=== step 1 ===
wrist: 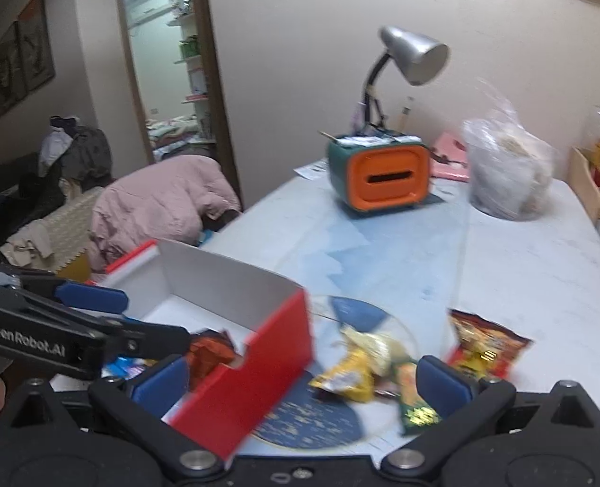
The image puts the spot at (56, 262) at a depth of 150.8 cm.
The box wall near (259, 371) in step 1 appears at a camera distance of 31.0 cm.
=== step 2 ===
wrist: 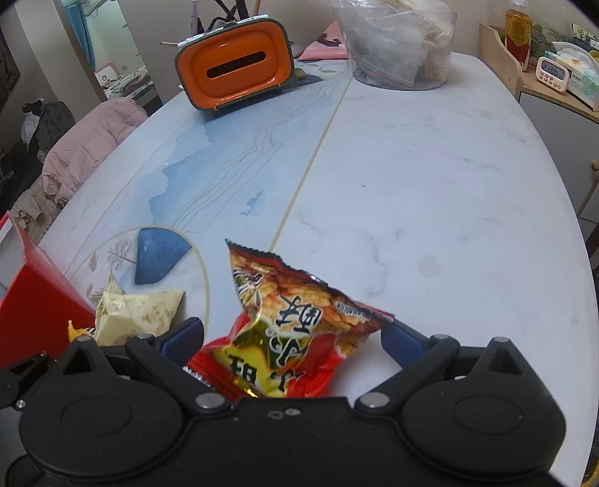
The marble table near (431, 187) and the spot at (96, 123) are 110.2 cm apart.
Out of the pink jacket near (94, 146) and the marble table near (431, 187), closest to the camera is the marble table.
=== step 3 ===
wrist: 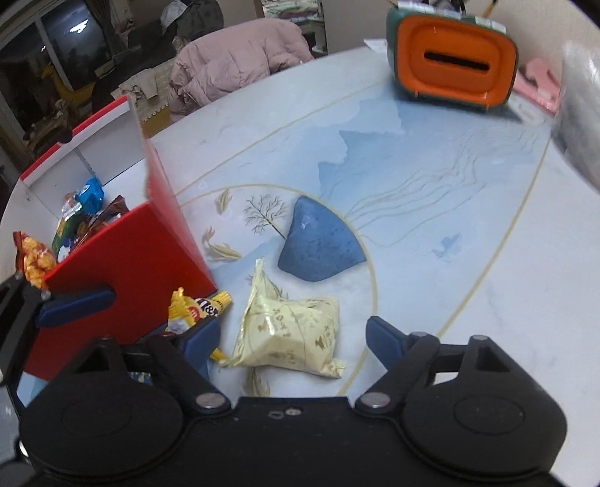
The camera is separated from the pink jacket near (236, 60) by 72.6 cm.
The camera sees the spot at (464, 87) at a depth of 28.8 cm.
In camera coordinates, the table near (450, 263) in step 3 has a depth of 20.3 cm.
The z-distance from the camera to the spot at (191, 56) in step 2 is 32.4 cm.
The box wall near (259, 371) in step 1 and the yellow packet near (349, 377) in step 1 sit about 9.2 cm from each other.
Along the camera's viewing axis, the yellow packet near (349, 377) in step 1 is 33.3 cm out.
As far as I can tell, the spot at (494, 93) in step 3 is 27.3 cm from the camera.
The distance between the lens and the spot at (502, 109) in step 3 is 32.2 cm.
